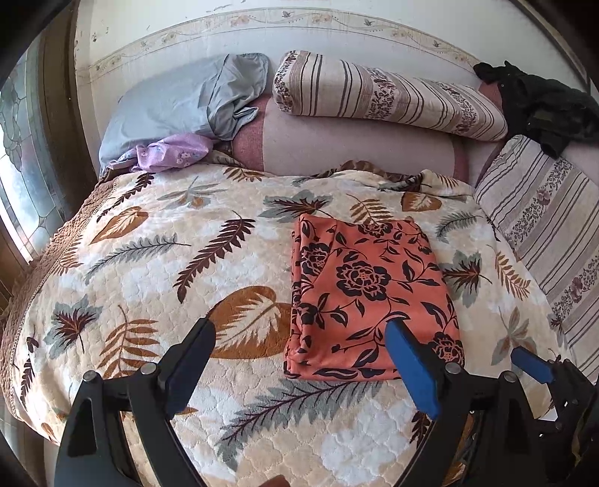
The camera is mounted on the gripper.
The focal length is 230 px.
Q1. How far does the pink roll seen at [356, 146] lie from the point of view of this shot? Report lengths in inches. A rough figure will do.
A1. 23

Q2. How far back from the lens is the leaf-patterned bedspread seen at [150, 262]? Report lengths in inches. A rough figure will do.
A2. 14

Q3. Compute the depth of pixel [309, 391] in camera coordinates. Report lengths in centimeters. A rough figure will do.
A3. 23

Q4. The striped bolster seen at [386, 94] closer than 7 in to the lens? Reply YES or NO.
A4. NO

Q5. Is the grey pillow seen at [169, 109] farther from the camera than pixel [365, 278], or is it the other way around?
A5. grey pillow seen at [169, 109]

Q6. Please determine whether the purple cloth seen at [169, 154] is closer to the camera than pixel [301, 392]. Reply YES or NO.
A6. NO

